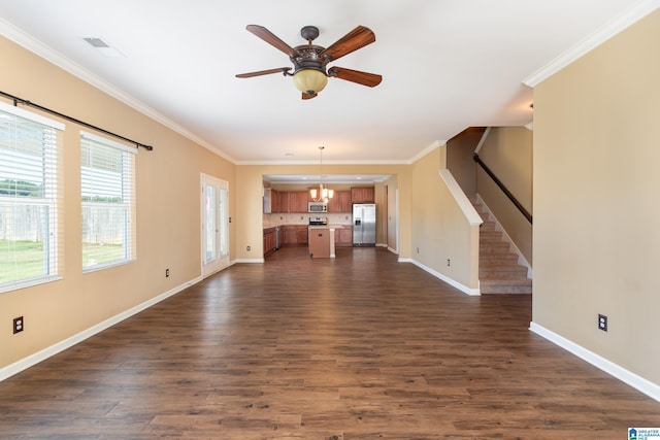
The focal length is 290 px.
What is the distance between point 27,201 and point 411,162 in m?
6.72

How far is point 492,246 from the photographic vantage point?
17.1 ft

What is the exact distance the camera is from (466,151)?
6602 mm

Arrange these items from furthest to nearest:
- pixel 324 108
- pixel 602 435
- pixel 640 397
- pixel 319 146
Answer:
pixel 319 146 > pixel 324 108 > pixel 640 397 > pixel 602 435

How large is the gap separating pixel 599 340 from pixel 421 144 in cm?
424

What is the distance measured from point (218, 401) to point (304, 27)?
266 centimetres

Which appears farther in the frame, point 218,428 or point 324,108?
point 324,108

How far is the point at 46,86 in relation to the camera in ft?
8.09

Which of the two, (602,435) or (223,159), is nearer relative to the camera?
(602,435)

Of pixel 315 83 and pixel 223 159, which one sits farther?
pixel 223 159

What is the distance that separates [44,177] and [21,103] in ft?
1.92

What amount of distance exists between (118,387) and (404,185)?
6.57 m

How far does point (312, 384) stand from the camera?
2.05m

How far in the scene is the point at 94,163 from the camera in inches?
118

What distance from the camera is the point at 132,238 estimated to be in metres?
3.51

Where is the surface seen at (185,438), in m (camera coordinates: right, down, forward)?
(-0.78, 1.17, 1.55)

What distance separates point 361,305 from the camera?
3.86 m

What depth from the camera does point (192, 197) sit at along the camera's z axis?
4.96 meters

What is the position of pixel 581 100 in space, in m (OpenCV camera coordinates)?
(2.10, -1.00, 2.42)

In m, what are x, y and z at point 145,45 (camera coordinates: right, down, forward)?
(-1.50, -1.42, 2.36)

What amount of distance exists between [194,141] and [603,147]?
5.35 m

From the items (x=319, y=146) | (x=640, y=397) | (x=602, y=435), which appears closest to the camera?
(x=602, y=435)

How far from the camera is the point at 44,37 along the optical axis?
2256 mm
